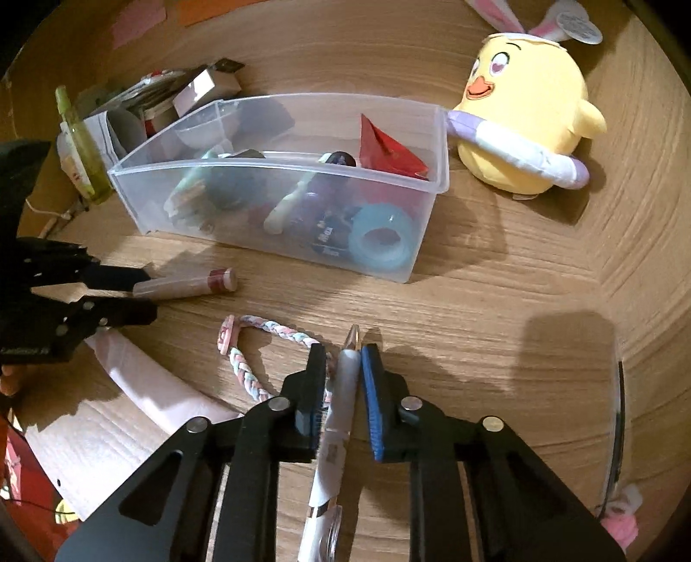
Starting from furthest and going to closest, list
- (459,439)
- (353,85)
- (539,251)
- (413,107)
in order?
(353,85) > (413,107) > (539,251) > (459,439)

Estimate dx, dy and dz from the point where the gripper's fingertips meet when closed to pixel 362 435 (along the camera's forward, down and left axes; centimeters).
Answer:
(-1.9, 3.2, -0.9)

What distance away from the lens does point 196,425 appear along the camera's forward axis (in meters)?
0.062

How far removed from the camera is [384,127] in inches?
8.77

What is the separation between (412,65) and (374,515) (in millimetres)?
415

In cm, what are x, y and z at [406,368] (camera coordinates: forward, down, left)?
(13.0, 4.2, -3.4)

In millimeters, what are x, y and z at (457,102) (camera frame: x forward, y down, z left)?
(263, -241, -152)

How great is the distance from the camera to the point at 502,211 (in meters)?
0.210

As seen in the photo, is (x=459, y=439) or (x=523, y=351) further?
(x=523, y=351)

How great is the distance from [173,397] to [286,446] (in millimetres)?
89

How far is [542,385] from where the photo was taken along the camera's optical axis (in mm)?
115

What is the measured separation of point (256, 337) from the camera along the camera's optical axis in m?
0.144

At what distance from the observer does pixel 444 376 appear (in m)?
0.126

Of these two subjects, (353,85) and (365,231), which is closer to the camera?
(365,231)

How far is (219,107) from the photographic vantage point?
238 mm

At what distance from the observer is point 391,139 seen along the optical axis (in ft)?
0.555

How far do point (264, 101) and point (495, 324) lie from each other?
0.294m

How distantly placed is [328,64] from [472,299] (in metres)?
0.330

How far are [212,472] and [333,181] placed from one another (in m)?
0.121

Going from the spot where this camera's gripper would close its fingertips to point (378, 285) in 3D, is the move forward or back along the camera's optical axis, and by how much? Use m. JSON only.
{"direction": "forward", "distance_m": 0.034}

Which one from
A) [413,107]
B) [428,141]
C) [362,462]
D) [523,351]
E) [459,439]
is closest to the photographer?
[459,439]

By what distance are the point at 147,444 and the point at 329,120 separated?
302mm

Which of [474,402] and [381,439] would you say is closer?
[381,439]

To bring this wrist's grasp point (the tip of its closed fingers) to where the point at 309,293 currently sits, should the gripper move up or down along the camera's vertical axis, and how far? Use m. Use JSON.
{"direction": "up", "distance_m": 0.032}

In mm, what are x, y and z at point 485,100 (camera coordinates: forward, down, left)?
(162, -159, -124)

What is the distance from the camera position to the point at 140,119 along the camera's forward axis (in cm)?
23.2

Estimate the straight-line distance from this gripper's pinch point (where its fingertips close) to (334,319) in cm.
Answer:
2.8
